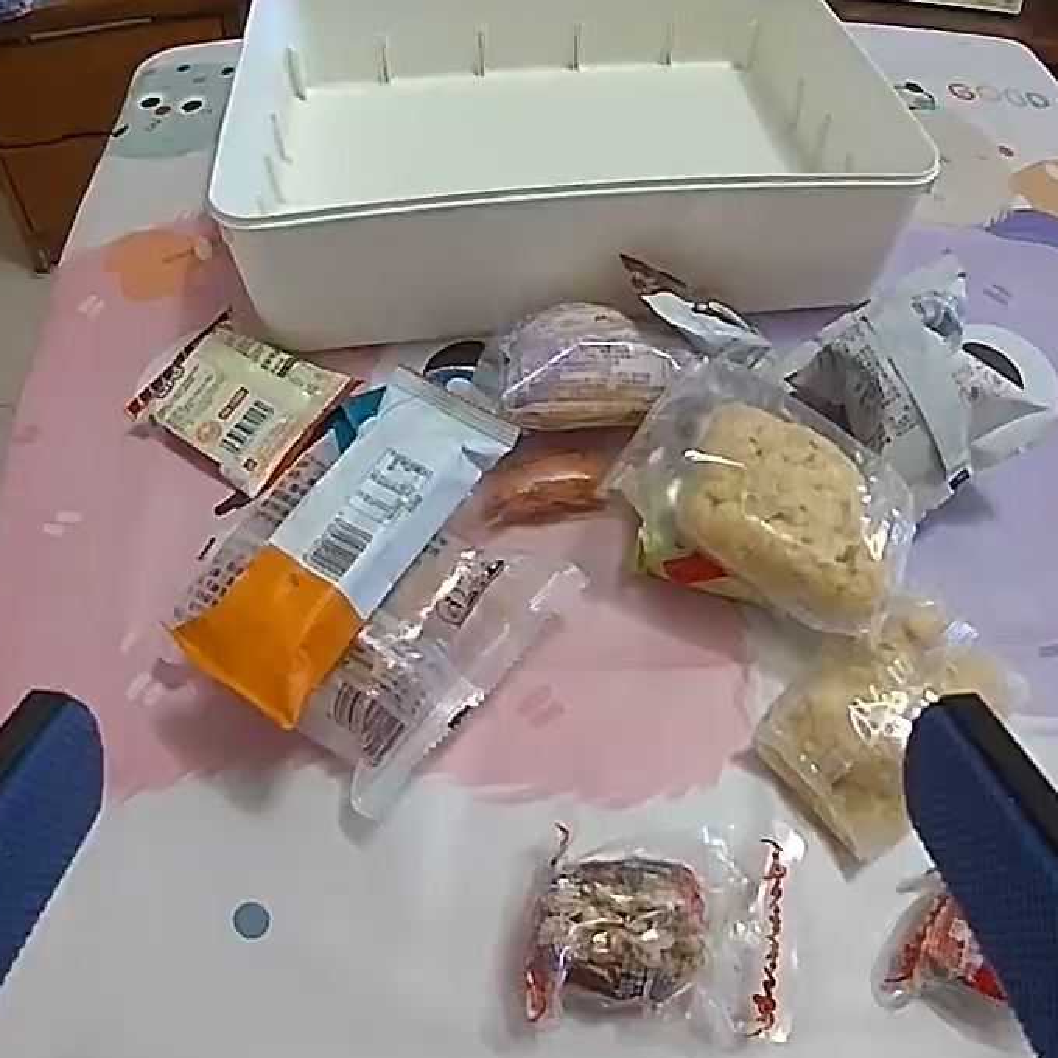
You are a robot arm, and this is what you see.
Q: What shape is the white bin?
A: Rectangular with rounded corners
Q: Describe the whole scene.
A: An empty white plastic bin sits at the back of a table with a pink, purple and white cartoon-patterned cover. Assorted wrapped snacks are scattered in front of it, some in clear wrappers and others in printed packets. Two dark blue gripper fingers reach in from the lower left and right.
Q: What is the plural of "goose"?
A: Geese
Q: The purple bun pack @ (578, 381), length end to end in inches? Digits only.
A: 3.2
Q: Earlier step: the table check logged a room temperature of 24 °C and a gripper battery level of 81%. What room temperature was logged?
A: The logged room temperature was 24 °C.
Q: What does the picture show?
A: The picture shows packaged snacks spread over a colourful table in front of an empty white bin, with two gripper fingers in the foreground.
